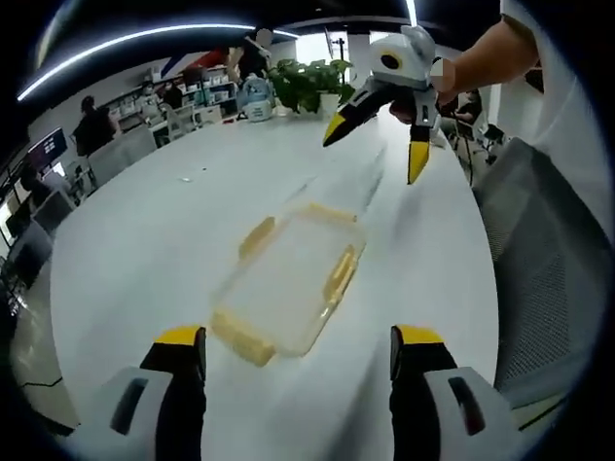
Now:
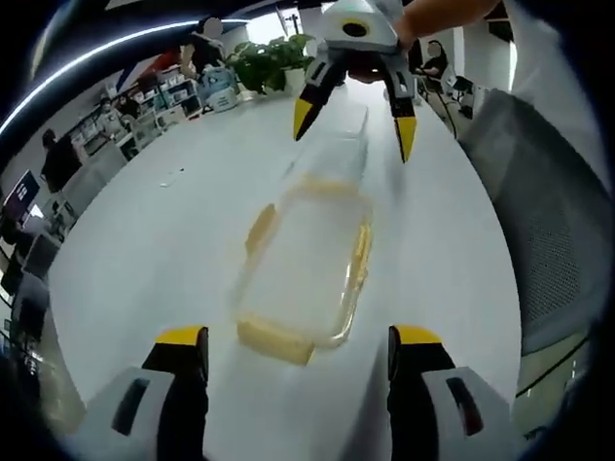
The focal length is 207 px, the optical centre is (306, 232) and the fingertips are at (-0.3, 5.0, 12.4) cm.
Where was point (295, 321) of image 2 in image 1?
[265, 327]
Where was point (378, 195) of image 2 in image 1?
[375, 228]
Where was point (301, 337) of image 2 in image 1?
[266, 342]
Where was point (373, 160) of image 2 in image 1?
[380, 195]
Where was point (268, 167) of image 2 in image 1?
[282, 184]
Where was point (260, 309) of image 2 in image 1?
[237, 310]
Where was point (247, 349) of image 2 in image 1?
[217, 344]
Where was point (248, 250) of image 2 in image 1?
[241, 254]
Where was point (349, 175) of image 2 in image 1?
[353, 205]
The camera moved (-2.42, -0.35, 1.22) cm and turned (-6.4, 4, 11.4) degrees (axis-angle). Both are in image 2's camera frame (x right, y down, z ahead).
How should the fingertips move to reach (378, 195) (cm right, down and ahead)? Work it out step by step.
In image 1: (375, 228)
Lens distortion: small
Corrected for the turn = (375, 228) rotated by (6.4, -4, -11.4) degrees = (356, 193)
Disparity in x = 356 − 378 = -22 px
Pixels from centre = 356 − 306 = 50 px
Depth = (focal length × move right − pixels from centre × move ahead) / disparity = (207 × (-2.42) − 50 × 1.22) / (-22) = (-500.94 − 61) / (-22) = -561.94 / (-22) = 25.5 cm
Right of the camera ≈ 9.3 cm
Down from the camera ≈ -4.8 cm
From the fingertips = (right, down, depth) − fingertips = (9.3, -4.8, 25.5) − (-0.3, 5.0, 12.4) = (9.6, -9.8, 13.1) cm
Between the fingers? no
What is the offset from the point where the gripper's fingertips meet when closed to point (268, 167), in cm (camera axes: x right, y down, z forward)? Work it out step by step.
In image 1: (282, 184)
Lens distortion: too large to triangulate
Depth by eye ≈ 32.2 cm
Right of the camera ≈ -6.3 cm
Down from the camera ≈ -10.6 cm
From the fingertips = (right, down, depth) − fingertips = (-6.3, -10.6, 32.2) − (-0.3, 5.0, 12.4) = (-6.0, -15.6, 19.8) cm
Between the fingers? no
